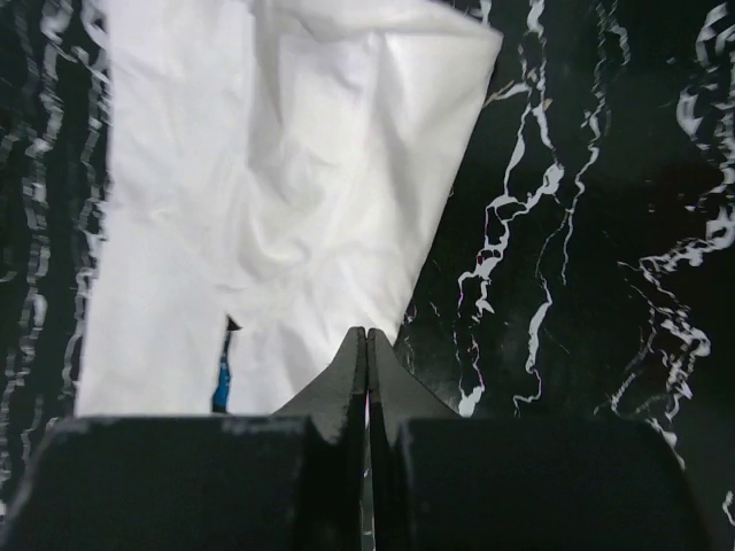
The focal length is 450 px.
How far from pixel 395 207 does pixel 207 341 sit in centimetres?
17.7

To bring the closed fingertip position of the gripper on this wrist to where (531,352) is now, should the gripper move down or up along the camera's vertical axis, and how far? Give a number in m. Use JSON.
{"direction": "down", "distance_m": 0.030}

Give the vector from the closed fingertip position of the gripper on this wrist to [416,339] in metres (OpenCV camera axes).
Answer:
(0.033, 0.022, 0.170)

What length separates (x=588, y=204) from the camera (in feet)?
0.957

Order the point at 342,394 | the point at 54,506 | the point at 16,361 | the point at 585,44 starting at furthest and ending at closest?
the point at 16,361
the point at 585,44
the point at 342,394
the point at 54,506

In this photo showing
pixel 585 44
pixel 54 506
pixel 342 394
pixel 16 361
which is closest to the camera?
pixel 54 506

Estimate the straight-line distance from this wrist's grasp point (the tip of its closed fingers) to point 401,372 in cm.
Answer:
4.7

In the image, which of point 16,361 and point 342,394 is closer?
point 342,394

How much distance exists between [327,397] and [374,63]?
0.890ft

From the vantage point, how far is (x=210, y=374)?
1.132 ft

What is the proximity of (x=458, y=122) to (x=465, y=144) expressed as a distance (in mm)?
15

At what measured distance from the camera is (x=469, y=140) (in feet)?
1.002

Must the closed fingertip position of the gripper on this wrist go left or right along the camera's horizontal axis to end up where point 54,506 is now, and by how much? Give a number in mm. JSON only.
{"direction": "left", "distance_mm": 20}

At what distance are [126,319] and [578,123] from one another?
36.8 cm

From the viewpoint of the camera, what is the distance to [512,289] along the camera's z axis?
30.4cm

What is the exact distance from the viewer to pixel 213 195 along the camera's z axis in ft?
1.098

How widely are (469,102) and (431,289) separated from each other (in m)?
0.128

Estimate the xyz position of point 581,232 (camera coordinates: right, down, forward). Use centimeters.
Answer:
(13.7, -3.1, 29.3)

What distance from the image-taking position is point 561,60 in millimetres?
292

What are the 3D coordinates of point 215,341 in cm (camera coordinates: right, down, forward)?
(-12.0, 4.7, 34.5)

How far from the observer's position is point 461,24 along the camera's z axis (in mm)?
292

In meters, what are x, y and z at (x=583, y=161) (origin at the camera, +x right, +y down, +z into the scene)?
(0.138, -0.078, 0.291)

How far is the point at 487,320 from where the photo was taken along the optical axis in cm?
30.8

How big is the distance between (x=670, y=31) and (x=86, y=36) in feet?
1.418

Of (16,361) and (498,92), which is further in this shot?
(16,361)

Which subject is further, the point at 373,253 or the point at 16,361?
the point at 16,361

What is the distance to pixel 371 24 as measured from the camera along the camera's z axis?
11.96 inches
